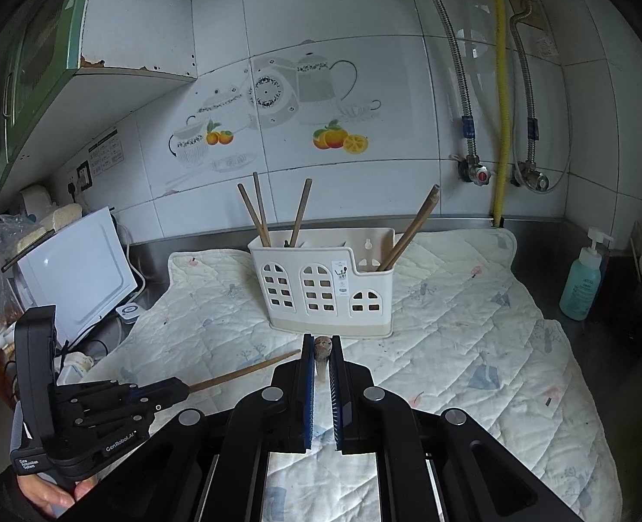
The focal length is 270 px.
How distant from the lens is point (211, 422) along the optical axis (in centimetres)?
6.6

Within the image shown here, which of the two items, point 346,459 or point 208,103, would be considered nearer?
point 346,459

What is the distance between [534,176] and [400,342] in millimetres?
382

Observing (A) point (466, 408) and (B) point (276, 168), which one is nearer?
(A) point (466, 408)

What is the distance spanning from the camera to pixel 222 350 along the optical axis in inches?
14.64

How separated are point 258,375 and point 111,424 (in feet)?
0.741

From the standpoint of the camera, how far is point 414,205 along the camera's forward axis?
19.05 inches

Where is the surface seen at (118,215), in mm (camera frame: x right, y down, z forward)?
(-597, -145, 611)

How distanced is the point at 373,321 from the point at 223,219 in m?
0.401

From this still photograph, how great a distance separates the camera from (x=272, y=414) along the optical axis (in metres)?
0.070

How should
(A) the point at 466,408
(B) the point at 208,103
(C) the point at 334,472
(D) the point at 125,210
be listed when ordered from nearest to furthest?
(C) the point at 334,472
(A) the point at 466,408
(B) the point at 208,103
(D) the point at 125,210

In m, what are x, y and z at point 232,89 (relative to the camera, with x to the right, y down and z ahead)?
(-0.174, -0.346, 0.431)

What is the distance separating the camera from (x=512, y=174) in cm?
40.4

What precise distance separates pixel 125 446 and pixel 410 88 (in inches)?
23.08

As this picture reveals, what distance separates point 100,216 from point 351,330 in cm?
63.8

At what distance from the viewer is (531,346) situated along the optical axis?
10.80 inches

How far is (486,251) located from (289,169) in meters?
0.419

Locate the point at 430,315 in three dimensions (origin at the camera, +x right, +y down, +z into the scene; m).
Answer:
(0.172, 0.084, 0.388)

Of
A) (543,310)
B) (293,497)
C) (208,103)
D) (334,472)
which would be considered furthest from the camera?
(208,103)

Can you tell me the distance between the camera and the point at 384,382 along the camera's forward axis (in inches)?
11.46

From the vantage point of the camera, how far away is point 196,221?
1.904 ft

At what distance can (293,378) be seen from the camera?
8.9 cm

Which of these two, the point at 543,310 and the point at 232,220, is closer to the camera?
the point at 543,310
